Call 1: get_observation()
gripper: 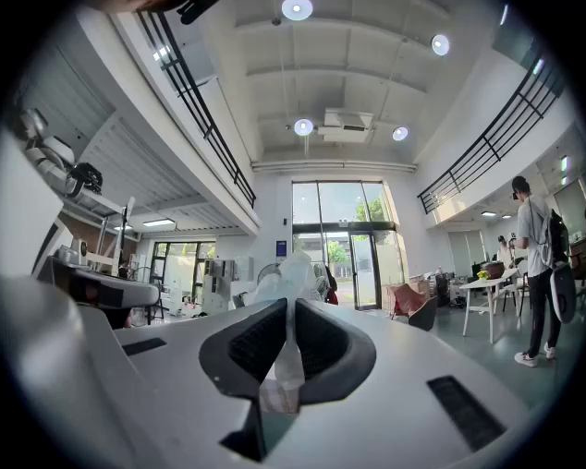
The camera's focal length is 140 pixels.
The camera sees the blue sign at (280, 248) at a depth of 4.21 m.
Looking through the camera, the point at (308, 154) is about 4.71 m away.
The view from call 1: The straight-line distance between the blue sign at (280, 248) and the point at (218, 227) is 2.26 m.
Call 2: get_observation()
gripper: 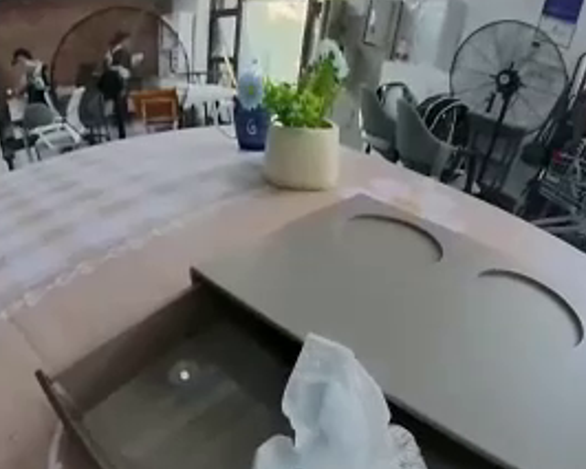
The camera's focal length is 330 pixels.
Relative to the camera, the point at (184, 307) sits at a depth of 0.19 m.
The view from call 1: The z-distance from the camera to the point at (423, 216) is 4.12 m.
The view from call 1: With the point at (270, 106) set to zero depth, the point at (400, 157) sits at 1.21 m.
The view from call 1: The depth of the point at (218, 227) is 4.40 m.
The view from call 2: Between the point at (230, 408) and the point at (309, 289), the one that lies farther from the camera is the point at (309, 289).
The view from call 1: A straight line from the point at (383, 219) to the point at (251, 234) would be 4.70 m long.
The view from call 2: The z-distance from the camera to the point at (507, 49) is 2.23 m.
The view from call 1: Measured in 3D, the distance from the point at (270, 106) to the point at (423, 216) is 6.58 m.
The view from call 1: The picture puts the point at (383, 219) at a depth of 4.61 m.
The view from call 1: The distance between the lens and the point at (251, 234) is 4.29 m.
